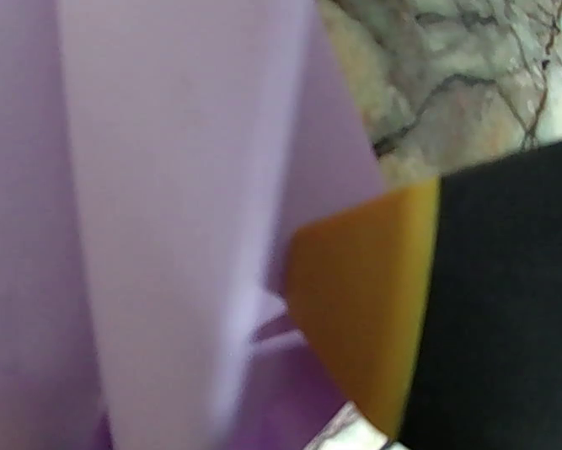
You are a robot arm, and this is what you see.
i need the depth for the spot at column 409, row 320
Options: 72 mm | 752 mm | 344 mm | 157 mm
72 mm
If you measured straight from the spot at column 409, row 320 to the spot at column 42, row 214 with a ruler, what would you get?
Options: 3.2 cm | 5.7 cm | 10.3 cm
5.7 cm
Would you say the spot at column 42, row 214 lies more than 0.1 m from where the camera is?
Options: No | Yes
No
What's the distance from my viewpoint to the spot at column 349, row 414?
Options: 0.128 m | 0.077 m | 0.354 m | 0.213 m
0.128 m
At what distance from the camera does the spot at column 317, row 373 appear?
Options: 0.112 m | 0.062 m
0.112 m
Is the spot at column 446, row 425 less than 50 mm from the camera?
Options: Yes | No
No
